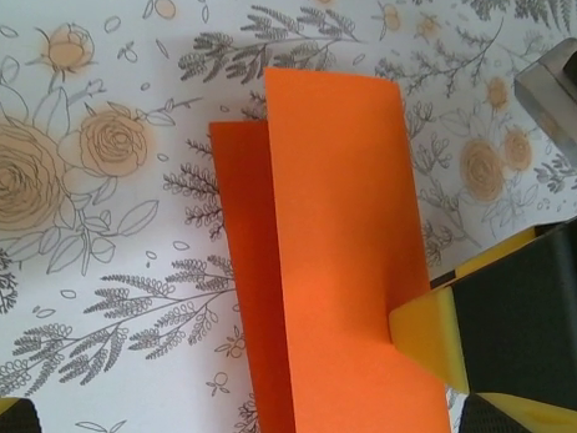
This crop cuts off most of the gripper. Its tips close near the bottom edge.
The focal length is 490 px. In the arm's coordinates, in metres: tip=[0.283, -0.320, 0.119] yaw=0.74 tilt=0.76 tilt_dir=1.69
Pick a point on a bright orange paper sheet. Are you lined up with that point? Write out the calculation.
Bright orange paper sheet: pixel (317, 187)
Going straight down, the gripper lands at: (116, 365)
Offset right in the picture ≈ 0.063 m
Offset up in the picture ≈ 0.066 m
Picture right, in the arm's axes = (cos(yaw), sin(yaw)) = (cos(0.74), sin(0.74)) = (0.738, 0.674)
Picture up, in the arm's axes = (-sin(yaw), cos(yaw)) = (-0.674, 0.738)
Move = offset right · picture right + offset up · picture up = 0.063 · (0.738, 0.674) + 0.066 · (-0.674, 0.738) = (0.002, 0.091) m
Goal = tip + move = (0.283, -0.320) + (0.002, 0.091) = (0.285, -0.229) m
Length of the move = √(0.002² + 0.091²) = 0.091 m
Lined up (within 0.02 m)? 0.091 ≥ 0.02, so no
